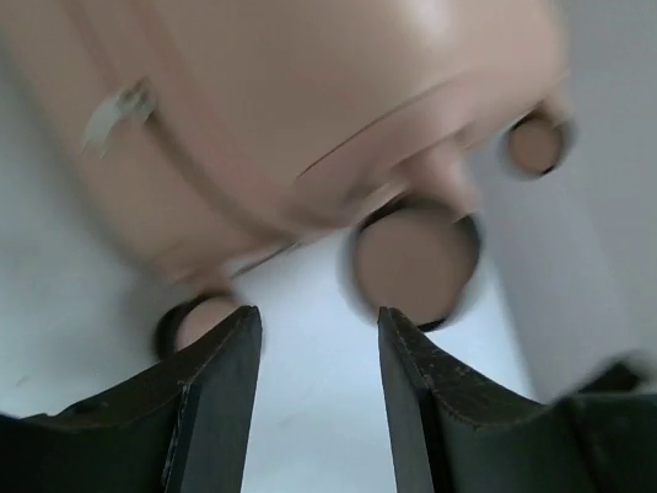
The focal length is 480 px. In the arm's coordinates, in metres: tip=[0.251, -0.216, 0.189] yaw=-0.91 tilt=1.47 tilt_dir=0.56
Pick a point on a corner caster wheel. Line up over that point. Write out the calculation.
Corner caster wheel: at (189, 321)
Spot straight below the gripper: (80, 414)
Gap right in the picture ≈ 0.033 m
Gap up in the picture ≈ 0.054 m
Picture right, in the arm's axes = (cos(yaw), sin(yaw)) = (cos(-0.91), sin(-0.91)) = (0.614, -0.790)
Picture up, in the arm's axes = (-sin(yaw), cos(yaw)) = (0.790, 0.614)
Move = gap right · picture right + gap up · picture up = 0.033 · (0.614, -0.790) + 0.054 · (0.790, 0.614) = (0.063, 0.007) m
Goal = tip + move = (0.251, -0.216) + (0.063, 0.007) = (0.314, -0.209) m
Distance to move = √(0.063² + 0.007²) = 0.063 m
Lined up before the move (within 0.02 m)? 0.063 ≥ 0.02, so no
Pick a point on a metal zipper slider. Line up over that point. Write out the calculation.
Metal zipper slider: at (134, 102)
Spot straight below the gripper: (80, 414)
Gap right in the picture ≈ -0.053 m (as if seen from straight overhead; perspective puts the point's pixel right of the landing spot)
Gap up in the picture ≈ 0.107 m
Picture right, in the arm's axes = (cos(yaw), sin(yaw)) = (cos(-0.91), sin(-0.91)) = (0.614, -0.790)
Picture up, in the arm's axes = (-sin(yaw), cos(yaw)) = (0.790, 0.614)
Move = gap right · picture right + gap up · picture up = -0.053 · (0.614, -0.790) + 0.107 · (0.790, 0.614) = (0.052, 0.108) m
Goal = tip + move = (0.251, -0.216) + (0.052, 0.108) = (0.303, -0.108) m
Distance to move = √(0.052² + 0.108²) = 0.120 m
Lined up before the move (within 0.02 m)? 0.120 ≥ 0.02, so no
